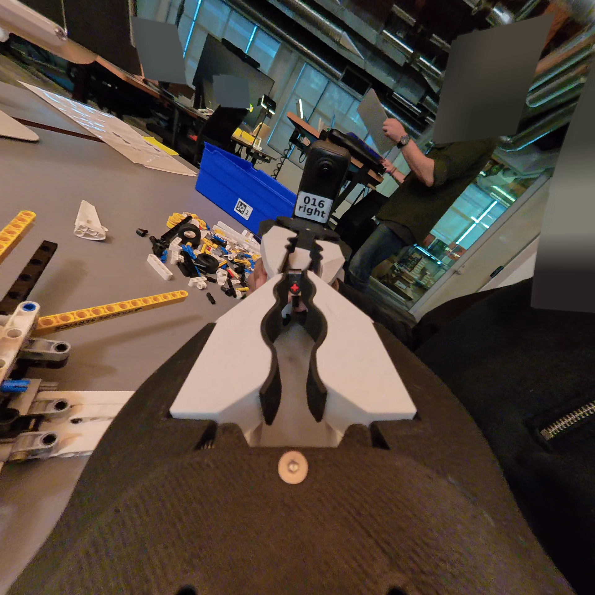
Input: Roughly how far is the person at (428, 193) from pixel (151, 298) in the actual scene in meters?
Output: 1.5m.
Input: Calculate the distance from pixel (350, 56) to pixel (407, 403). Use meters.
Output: 6.2m.
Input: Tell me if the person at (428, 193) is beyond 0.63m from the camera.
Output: Yep.
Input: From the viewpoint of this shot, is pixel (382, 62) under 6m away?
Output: Yep.
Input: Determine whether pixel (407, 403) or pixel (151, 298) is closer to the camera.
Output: Pixel (407, 403).
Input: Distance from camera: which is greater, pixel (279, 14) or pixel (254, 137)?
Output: Pixel (279, 14).
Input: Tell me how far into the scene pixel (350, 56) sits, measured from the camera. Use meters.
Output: 4.4m.
